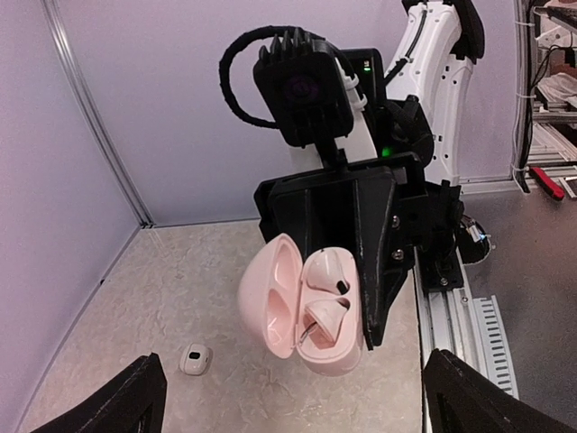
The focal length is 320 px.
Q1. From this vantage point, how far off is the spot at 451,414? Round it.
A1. about 8 cm

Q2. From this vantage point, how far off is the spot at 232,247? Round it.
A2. about 68 cm

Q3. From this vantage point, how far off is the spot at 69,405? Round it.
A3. about 42 cm

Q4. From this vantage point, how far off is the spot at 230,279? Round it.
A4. about 61 cm

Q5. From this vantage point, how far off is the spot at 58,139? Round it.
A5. about 62 cm

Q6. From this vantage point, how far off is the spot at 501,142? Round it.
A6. about 59 cm

